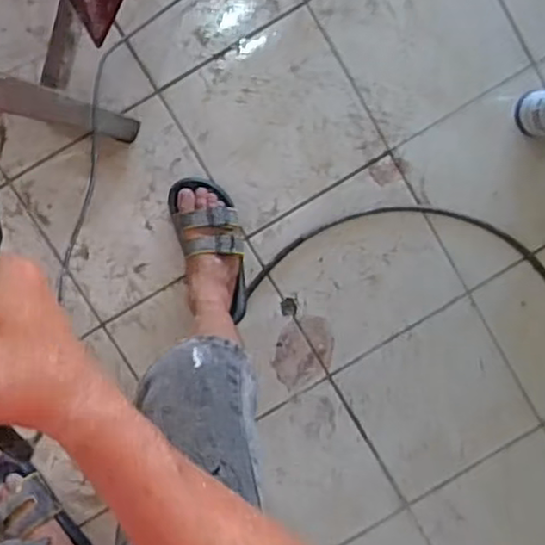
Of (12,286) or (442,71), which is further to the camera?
(442,71)

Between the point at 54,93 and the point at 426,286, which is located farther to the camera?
the point at 426,286

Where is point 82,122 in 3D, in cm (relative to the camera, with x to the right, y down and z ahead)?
(-24.3, -19.1, 85.7)

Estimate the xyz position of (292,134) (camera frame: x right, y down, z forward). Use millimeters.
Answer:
(34, -240, 1188)

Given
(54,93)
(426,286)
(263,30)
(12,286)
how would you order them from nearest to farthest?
(12,286) < (54,93) < (263,30) < (426,286)

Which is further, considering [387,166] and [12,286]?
[387,166]

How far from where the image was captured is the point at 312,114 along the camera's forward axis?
1.19 metres

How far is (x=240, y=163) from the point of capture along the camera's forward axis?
118.2 cm

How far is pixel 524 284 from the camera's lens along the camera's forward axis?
129.5 cm

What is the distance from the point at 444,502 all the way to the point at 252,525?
107.9 centimetres

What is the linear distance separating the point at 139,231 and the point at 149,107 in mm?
215

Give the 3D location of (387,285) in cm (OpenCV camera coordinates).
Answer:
(20.5, 2.1, 126.5)

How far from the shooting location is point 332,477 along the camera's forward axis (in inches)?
52.33

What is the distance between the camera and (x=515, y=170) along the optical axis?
1231 mm

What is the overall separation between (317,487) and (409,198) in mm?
560

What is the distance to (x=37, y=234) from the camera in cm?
116.8

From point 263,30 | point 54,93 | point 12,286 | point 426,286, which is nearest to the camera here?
point 12,286

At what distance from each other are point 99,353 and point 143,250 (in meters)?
0.20

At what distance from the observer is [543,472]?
1.37 meters

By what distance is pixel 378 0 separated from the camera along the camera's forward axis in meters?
1.15

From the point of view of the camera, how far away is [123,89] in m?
1.14

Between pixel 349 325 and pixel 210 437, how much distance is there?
63.1 cm

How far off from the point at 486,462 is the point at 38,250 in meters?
0.92
